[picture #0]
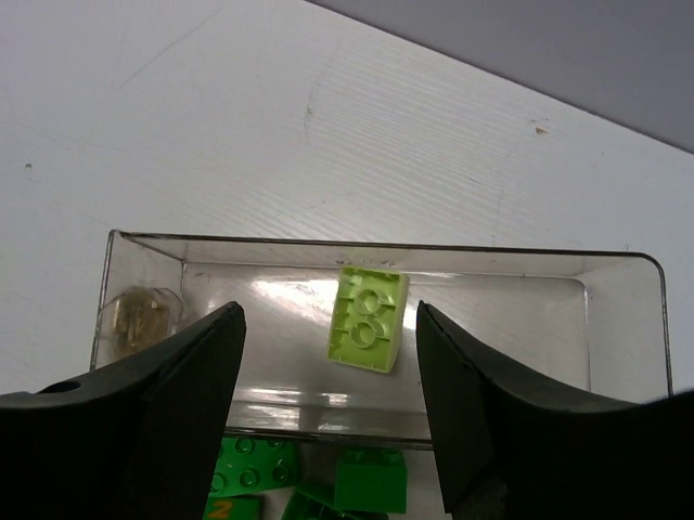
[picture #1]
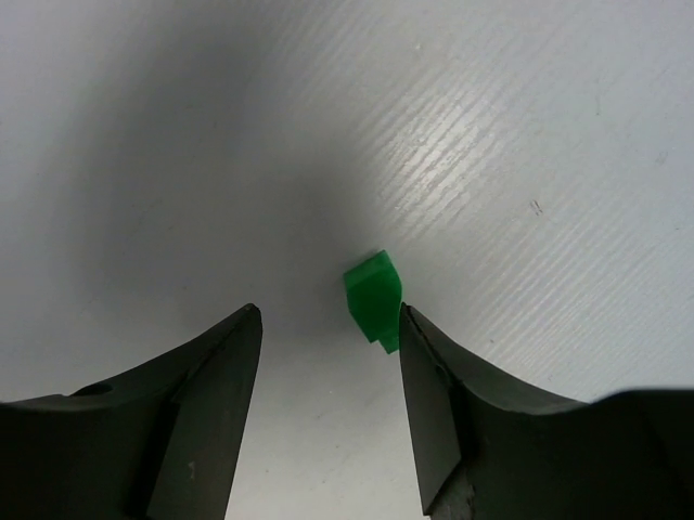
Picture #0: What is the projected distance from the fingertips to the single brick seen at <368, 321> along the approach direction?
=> About 2.7 cm.
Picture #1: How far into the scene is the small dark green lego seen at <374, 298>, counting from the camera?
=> Its depth is about 15.2 cm.
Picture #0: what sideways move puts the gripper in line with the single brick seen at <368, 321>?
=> Just about 1.7 cm right.
